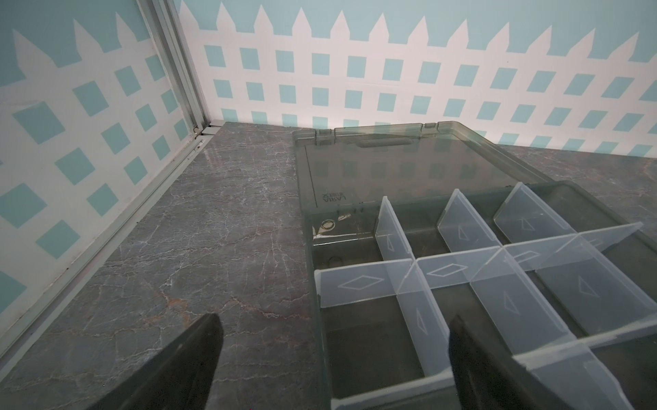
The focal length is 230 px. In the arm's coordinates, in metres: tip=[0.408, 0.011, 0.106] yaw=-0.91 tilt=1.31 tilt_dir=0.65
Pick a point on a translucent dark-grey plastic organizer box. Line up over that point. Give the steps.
Translucent dark-grey plastic organizer box: pixel (487, 241)
Going straight down, the gripper lands at: (324, 388)
Error right in the image ~ 0.131 m
Error up in the image ~ 0.081 m
Image right, in the arm's axes = (cos(yaw), sin(yaw)) = (cos(-0.91), sin(-0.91)) = (0.614, -0.790)
Image up, in the arm's axes = (-sin(yaw), cos(yaw)) = (0.790, 0.614)
Move = error right * image right + error up * image up = 0.131 * (0.614, -0.790) + 0.081 * (0.790, 0.614) = (0.144, -0.054) m
New position = tip + move = (0.408, 0.011) + (0.144, -0.054) = (0.552, -0.043) m
Distance to move = sqrt(0.144**2 + (-0.054)**2) = 0.154 m
Lined up before the move (within 0.02 m)? 0.154 >= 0.02, so no
